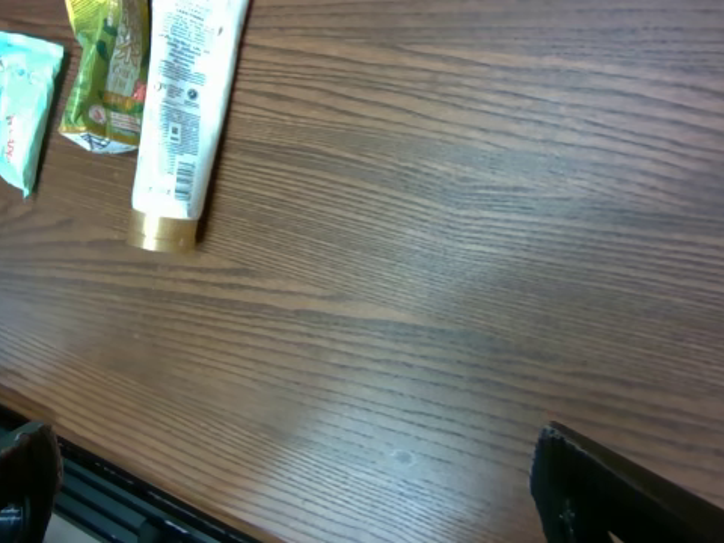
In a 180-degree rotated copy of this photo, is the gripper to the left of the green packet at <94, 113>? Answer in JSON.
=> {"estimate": "yes"}
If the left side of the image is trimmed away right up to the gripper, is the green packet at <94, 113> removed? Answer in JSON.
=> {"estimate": "yes"}
